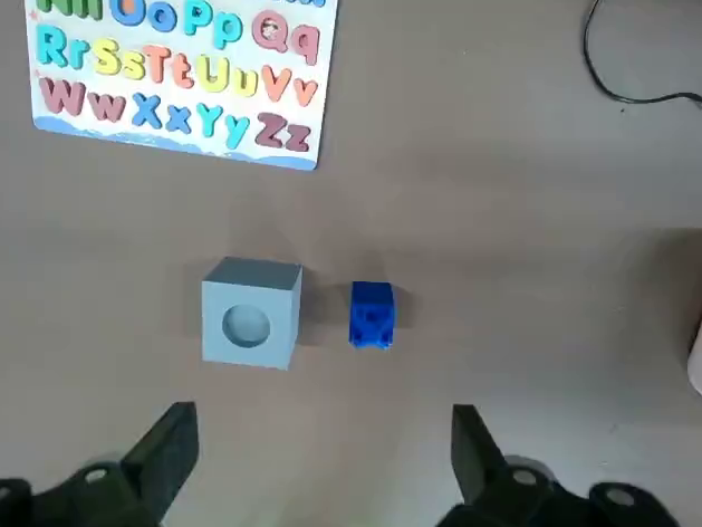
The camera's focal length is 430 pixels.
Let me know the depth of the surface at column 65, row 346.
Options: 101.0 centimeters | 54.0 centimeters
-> 54.0 centimeters
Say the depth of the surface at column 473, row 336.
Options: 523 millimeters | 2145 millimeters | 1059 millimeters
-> 523 millimeters
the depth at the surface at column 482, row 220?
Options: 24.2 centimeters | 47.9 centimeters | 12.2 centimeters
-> 47.9 centimeters
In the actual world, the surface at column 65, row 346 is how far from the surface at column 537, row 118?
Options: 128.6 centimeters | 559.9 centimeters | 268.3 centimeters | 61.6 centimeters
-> 61.6 centimeters
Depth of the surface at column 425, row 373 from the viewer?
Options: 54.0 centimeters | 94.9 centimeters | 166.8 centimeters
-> 54.0 centimeters
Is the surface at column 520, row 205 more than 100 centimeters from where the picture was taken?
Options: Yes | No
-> No
